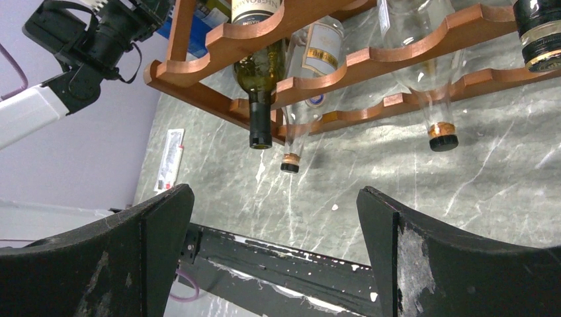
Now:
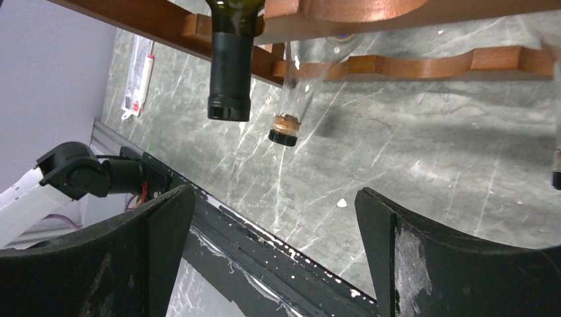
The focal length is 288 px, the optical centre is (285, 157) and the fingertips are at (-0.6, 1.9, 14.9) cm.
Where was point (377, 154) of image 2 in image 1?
[350, 170]
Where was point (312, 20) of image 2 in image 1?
[299, 90]
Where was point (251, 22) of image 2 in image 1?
[268, 97]
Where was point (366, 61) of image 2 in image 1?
[332, 114]
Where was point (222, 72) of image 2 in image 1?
[257, 121]
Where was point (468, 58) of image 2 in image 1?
[382, 102]
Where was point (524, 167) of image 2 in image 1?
[428, 153]
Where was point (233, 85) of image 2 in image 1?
[262, 126]
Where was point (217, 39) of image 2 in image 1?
[252, 106]
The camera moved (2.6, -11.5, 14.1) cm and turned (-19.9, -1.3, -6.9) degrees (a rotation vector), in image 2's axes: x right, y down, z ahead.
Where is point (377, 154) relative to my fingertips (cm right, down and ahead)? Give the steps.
Match in image 1: (350, 170)
Lens distortion: small
With the camera's turn undone = (350, 170) rotated by (19.9, 1.3, 6.9) degrees = (364, 76)
Parallax in y = 76 - 154 = -78 px
Pixels from centre = 76 - 157 = -81 px
Depth = (focal length * move down - pixels from centre * move ahead) / parallax = (288 * (-11.5) - (-81) * 14.1) / (-78) = (-3312 - (-1142.1)) / (-78) = -2169.9 / (-78) = 27.8 cm
Right of the camera = (x - centre x) * depth / focal length = (377 - 285) * 27.8 / 288 = 8.9 cm
Down from the camera = (y - centre y) * depth / focal length = (154 - 157) * 27.8 / 288 = -0.3 cm
From the fingertips = (right, down, depth) - fingertips = (8.9, -0.3, 27.8) - (-0.6, 1.9, 14.9) = (9.5, -2.2, 12.9) cm
Is that point where the fingertips would close? no
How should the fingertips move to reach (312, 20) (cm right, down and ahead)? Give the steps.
Match in image 1: (299, 90)
Lens distortion: small
With the camera's turn undone = (299, 90) rotated by (19.9, 1.3, 6.9) degrees = (324, -27)
Parallax in y = -27 - 20 = -47 px
Pixels from centre = -27 - 157 = -184 px
Depth = (focal length * move down - pixels from centre * move ahead) / parallax = (288 * (-11.5) - (-184) * 14.1) / (-47) = (-3312 - (-2594.4)) / (-47) = -717.6 / (-47) = 15.3 cm
Right of the camera = (x - centre x) * depth / focal length = (312 - 285) * 15.3 / 288 = 1.4 cm
Down from the camera = (y - centre y) * depth / focal length = (20 - 157) * 15.3 / 288 = -7.3 cm
From the fingertips = (right, down, depth) - fingertips = (1.4, -7.3, 15.3) - (-0.6, 1.9, 14.9) = (2.0, -9.2, 0.4) cm
Is that point where the fingertips would close? no
